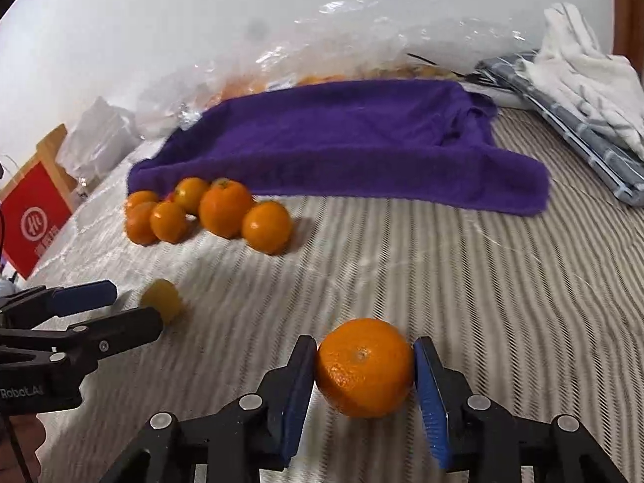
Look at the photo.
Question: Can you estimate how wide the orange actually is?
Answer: approximately 0.034 m

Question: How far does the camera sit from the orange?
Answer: approximately 0.098 m

